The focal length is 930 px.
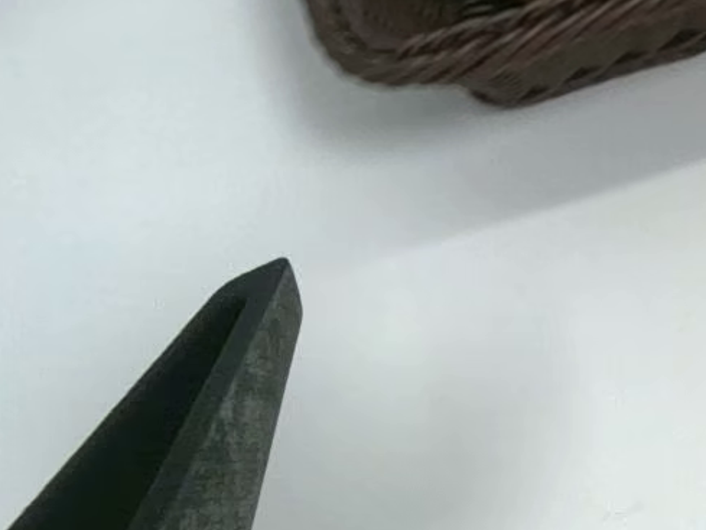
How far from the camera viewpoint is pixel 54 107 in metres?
0.522

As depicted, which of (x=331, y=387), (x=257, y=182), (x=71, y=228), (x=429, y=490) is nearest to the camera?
(x=429, y=490)

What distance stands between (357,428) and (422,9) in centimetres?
17.4

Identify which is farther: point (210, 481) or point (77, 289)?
point (77, 289)

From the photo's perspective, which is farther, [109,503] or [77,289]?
[77,289]

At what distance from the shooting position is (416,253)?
0.405m

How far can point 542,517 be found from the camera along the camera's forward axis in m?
0.342

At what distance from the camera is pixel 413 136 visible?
0.426 metres

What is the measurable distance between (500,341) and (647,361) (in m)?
0.061

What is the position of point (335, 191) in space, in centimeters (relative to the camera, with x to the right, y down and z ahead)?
(-0.6, -3.2, 43.3)

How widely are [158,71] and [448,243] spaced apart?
18.8cm

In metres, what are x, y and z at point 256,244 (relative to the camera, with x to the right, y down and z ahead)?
(-0.040, -0.008, 0.440)

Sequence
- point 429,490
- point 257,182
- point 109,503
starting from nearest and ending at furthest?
1. point 109,503
2. point 429,490
3. point 257,182

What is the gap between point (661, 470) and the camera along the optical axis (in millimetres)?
328

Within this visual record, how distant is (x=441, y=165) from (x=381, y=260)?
0.049 meters

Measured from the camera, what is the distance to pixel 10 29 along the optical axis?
1.824 ft

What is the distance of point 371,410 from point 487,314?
62 millimetres

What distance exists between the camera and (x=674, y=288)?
349 mm

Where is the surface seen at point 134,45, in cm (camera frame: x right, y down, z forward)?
(-10.5, -10.9, 51.5)

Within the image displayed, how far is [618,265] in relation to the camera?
0.363m

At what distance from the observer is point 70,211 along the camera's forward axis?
1.618 ft

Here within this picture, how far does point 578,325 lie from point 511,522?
0.266 feet

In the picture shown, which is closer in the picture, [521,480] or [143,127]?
[521,480]
